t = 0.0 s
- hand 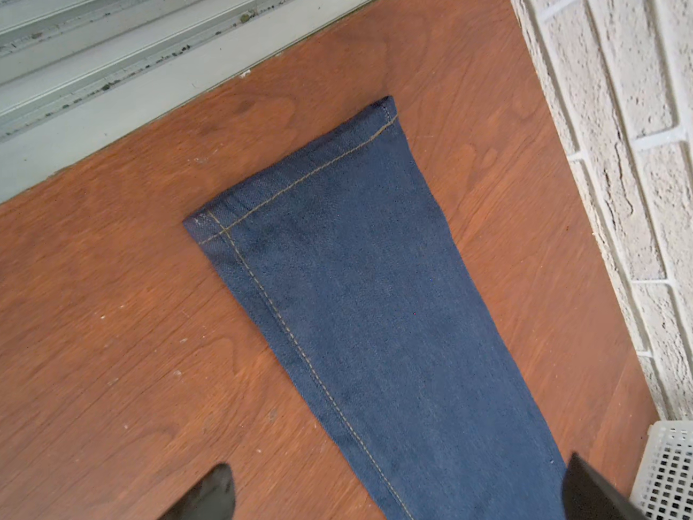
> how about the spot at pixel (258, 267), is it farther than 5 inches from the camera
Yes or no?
Yes
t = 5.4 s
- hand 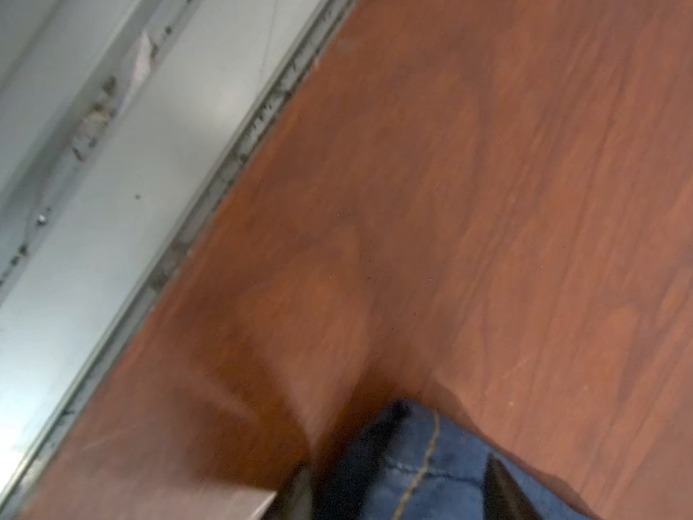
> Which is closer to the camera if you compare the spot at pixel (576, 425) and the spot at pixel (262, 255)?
The spot at pixel (262, 255)
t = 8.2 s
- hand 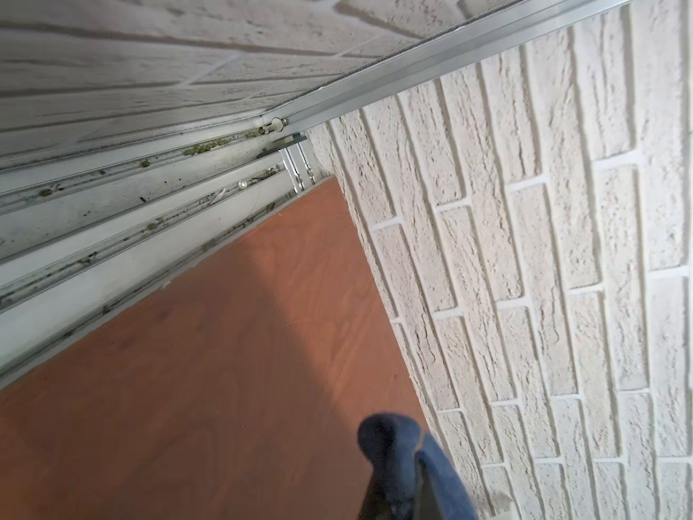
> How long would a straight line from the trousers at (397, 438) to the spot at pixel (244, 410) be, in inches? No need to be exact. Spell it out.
Nine inches
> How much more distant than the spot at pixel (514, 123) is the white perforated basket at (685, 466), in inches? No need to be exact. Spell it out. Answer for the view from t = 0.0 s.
Three inches
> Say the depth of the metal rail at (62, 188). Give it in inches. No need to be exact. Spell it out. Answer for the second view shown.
Four inches
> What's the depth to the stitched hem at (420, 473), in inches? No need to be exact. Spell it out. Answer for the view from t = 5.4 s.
Four inches
